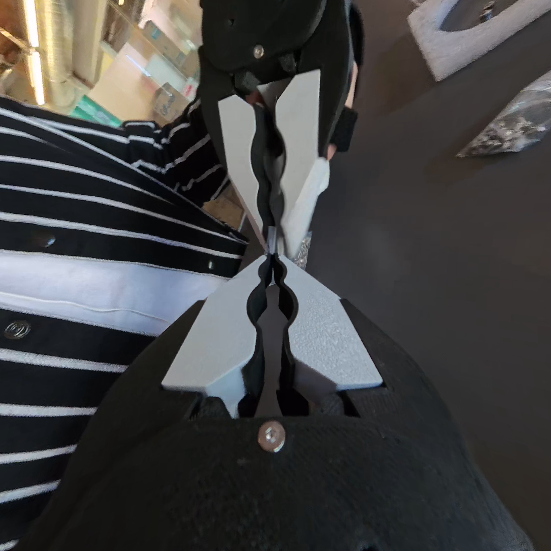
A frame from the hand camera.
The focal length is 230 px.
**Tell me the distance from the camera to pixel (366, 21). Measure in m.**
From the viewpoint of this photo, pixel (366, 21) is 0.323m away.

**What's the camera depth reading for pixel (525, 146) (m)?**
The photo places pixel (525, 146) at a depth of 0.127m.

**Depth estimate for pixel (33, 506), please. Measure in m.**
The distance from the camera to pixel (33, 506) is 0.166m.

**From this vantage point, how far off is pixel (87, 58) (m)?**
Pixel (87, 58) has a depth from the camera of 4.012m.

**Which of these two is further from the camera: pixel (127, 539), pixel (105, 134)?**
Of pixel (127, 539) and pixel (105, 134), the one farther from the camera is pixel (105, 134).

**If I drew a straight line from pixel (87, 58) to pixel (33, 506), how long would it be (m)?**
The direct distance between pixel (87, 58) and pixel (33, 506) works out to 6.306m.

